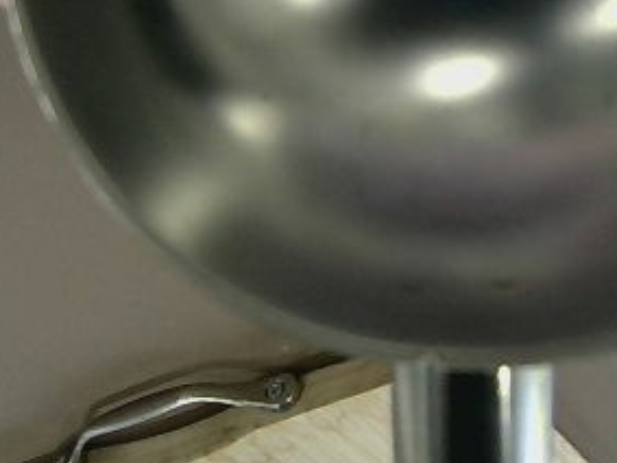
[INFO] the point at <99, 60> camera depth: 10.2 centimetres.
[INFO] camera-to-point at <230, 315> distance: 33.6 centimetres.
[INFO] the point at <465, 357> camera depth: 9.7 centimetres.
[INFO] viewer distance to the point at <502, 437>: 9.6 centimetres.
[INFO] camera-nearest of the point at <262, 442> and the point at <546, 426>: The point at <546, 426>.
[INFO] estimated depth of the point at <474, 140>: 10.0 centimetres.
